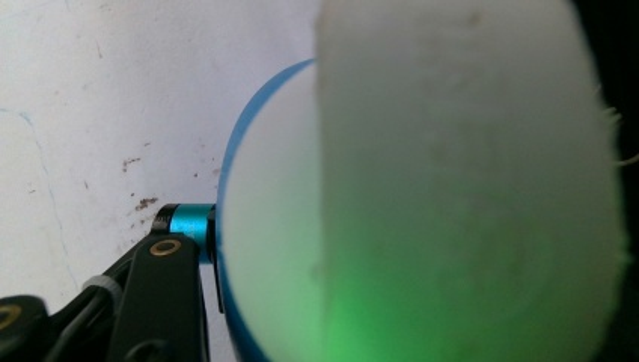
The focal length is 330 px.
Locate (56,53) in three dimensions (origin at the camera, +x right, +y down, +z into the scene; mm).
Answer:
(-207, -101, 256)

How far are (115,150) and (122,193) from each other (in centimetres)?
3.4

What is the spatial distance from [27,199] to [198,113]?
0.14 metres

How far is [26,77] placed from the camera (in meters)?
0.25

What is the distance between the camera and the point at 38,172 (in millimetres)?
238

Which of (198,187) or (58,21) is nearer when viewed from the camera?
(198,187)

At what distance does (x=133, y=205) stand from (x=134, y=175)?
0.072 feet

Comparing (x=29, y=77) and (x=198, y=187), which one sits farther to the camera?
(x=29, y=77)

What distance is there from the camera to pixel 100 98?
0.25 metres

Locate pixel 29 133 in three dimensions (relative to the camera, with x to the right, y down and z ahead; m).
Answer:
(-0.218, -0.036, 0.244)

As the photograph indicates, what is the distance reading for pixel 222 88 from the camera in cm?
24.6

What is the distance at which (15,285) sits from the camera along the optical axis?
223 millimetres

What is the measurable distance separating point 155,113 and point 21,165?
10.5 cm

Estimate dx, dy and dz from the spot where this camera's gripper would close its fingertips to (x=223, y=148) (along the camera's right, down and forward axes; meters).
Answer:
(-0.079, -0.031, 0.123)

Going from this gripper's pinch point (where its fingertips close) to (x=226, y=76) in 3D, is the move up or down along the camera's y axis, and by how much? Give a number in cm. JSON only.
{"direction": "up", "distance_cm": 8.7}

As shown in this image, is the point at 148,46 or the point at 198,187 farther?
the point at 148,46

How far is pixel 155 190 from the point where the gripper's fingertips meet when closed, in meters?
0.17

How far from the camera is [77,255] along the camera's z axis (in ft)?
0.74

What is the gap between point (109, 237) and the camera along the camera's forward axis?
227 millimetres

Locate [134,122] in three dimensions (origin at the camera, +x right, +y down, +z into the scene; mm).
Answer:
(-138, -43, 243)

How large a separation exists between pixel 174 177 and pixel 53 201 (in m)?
0.09

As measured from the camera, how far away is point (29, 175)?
0.24 meters

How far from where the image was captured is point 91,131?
9.54 inches

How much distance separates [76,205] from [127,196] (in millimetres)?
38

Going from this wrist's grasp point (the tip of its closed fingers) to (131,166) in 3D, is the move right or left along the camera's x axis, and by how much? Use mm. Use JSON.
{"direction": "left", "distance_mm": 146}
